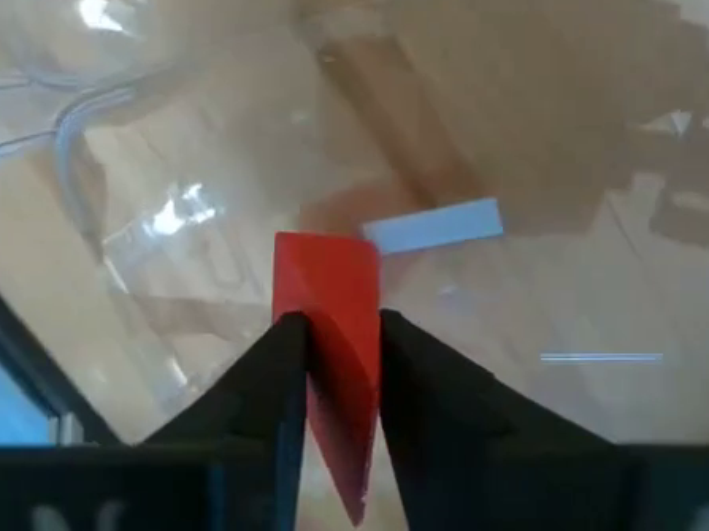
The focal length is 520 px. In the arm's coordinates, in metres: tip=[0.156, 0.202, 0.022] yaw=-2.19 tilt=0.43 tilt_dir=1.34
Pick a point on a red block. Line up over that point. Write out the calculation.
Red block: pixel (329, 317)
Spot straight below the gripper: (381, 267)
Offset right in the image: about 0.001 m
Offset up in the image: about 0.013 m (measured parallel to the ground, though from here the point appears below the landing spot)
Image right, in the arm's axes = (cos(yaw), sin(yaw)) = (cos(-2.19), sin(-2.19)) = (-0.580, -0.814)
Image up, in the arm's axes = (-sin(yaw), cos(yaw)) = (0.814, -0.580)
Move = offset right * image right + offset up * image up = 0.001 * (-0.580, -0.814) + 0.013 * (0.814, -0.580) = (0.010, -0.008) m
New position = tip + move = (0.156, 0.202) + (0.010, -0.008) = (0.166, 0.194) m
Length of the move = sqrt(0.010^2 + (-0.008)^2) = 0.013 m
Lined up to begin with (within 0.02 m)? 0.013 < 0.02, so yes
